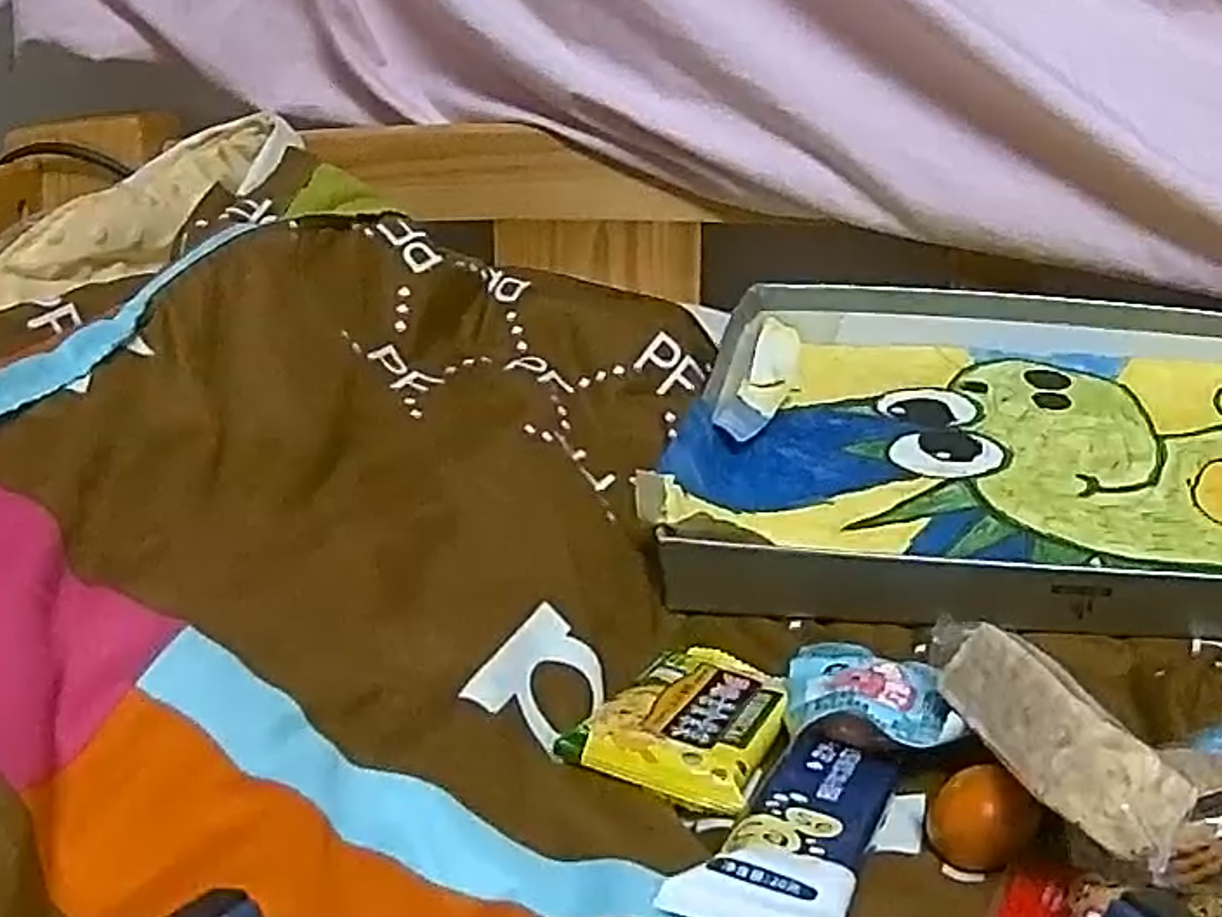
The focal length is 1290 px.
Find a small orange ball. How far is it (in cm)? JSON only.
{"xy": [983, 815], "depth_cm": 36.0}
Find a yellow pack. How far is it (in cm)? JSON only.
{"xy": [684, 733], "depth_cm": 39.0}
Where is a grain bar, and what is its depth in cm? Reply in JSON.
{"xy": [1057, 759], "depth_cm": 32.5}
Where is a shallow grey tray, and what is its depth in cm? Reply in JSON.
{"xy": [1075, 594], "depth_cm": 47.7}
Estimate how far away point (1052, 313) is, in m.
0.674
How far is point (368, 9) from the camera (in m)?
0.689
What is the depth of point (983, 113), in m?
0.638
